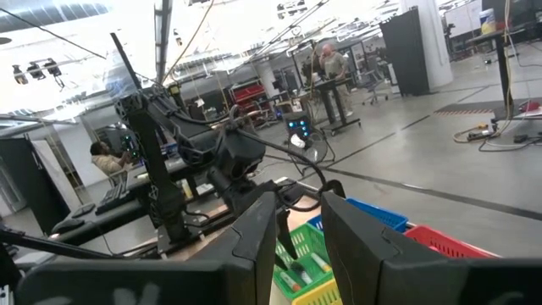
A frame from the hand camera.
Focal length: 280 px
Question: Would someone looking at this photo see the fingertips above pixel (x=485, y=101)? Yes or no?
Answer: No.

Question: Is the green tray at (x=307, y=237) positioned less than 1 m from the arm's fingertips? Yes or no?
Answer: Yes

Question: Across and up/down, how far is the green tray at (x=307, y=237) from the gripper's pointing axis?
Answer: Go 5.7 cm right and 27.6 cm down.

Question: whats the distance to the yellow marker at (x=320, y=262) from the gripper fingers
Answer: Around 41.1 cm to the yellow marker at (x=320, y=262).

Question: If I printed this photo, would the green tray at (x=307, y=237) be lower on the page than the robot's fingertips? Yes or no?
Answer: Yes.

